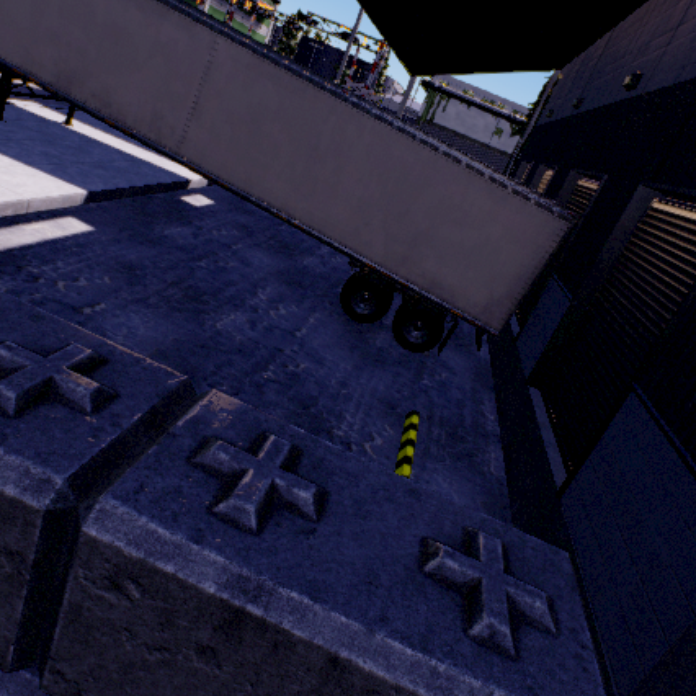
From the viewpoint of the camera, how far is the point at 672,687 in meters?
3.16

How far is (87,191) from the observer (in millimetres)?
9528

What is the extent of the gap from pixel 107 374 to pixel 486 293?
893 cm

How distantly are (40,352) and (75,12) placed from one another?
10931mm

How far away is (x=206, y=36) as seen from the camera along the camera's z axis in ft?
31.7

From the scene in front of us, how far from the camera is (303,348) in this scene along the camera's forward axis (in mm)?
9168

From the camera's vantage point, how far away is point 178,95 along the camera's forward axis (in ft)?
33.3

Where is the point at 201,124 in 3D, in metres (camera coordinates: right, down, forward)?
(-2.95, -4.55, 10.29)

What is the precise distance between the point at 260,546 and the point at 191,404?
2.78 feet

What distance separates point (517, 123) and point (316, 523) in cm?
7093

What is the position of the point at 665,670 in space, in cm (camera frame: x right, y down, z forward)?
(190, 190, 325)

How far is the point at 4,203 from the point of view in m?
7.84

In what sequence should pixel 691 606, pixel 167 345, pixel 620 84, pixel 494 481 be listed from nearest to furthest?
pixel 691 606, pixel 167 345, pixel 494 481, pixel 620 84

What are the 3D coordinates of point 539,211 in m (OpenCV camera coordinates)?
(3.61, -2.60, 9.59)

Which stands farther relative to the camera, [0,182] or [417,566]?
[0,182]

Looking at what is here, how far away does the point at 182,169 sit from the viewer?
13775mm

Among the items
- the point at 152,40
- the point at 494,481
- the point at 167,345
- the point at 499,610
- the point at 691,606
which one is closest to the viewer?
the point at 499,610

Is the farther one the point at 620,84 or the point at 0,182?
the point at 620,84

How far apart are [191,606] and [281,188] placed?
959 centimetres

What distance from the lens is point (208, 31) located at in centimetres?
961

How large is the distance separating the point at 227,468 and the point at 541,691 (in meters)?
1.34

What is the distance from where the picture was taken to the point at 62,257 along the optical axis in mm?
8224

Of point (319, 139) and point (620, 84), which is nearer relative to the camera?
point (319, 139)
